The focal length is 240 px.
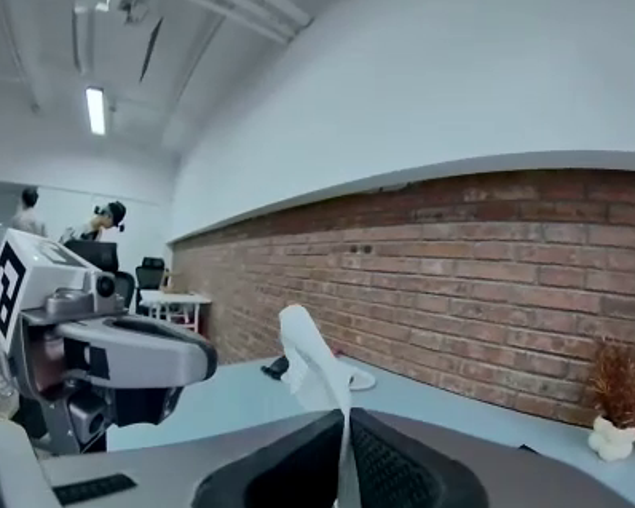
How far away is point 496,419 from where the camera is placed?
1.365 ft

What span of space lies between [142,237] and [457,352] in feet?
15.984

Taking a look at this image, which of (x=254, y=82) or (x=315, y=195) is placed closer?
(x=315, y=195)

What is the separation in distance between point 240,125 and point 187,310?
175.3cm

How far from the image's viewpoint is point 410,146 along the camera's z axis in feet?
2.293

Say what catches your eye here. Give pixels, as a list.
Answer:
- sheet [308,349]

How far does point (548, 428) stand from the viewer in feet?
1.079

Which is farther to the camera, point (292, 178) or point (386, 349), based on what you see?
point (292, 178)

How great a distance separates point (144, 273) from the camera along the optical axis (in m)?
3.228

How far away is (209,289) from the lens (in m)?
2.321

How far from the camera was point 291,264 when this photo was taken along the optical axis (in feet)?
4.288

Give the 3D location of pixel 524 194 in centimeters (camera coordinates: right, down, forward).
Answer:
(57.2, -19.3, 53.9)

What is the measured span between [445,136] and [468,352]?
63.7cm

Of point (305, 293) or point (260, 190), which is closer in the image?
point (305, 293)

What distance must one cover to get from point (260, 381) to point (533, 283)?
0.821m

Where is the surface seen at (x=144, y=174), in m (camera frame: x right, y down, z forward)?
(-3.136, -1.499, 3.976)

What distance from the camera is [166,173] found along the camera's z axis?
13.719ft

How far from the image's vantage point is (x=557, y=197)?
0.467 meters
